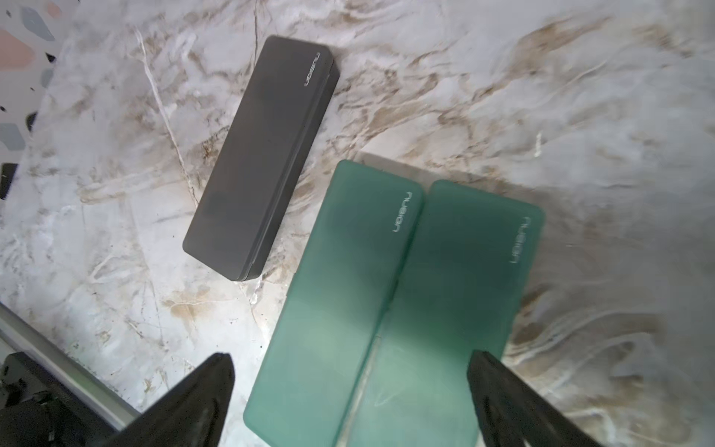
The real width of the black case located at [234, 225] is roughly 0.074 m.
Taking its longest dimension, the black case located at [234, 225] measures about 0.197 m.
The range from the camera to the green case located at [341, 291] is 0.174 m.
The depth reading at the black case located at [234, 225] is 0.209 m.
